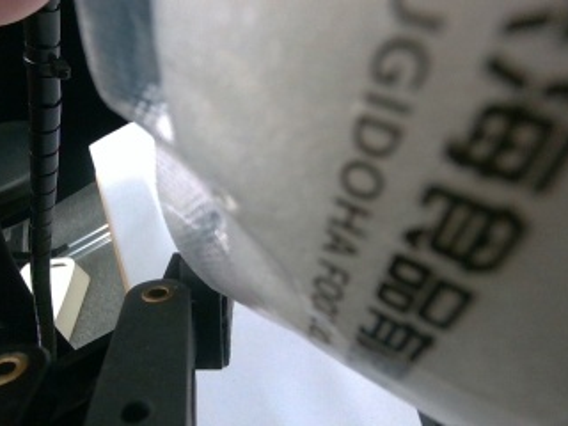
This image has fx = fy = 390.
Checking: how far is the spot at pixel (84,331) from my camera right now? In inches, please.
40.6 in
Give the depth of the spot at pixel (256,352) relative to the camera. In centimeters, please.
21.2 cm
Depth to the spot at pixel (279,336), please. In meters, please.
0.216 m
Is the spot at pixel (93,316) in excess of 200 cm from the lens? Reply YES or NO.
NO
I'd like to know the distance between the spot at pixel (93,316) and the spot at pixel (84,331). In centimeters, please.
4.4 cm
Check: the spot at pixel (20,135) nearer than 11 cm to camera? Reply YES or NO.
NO
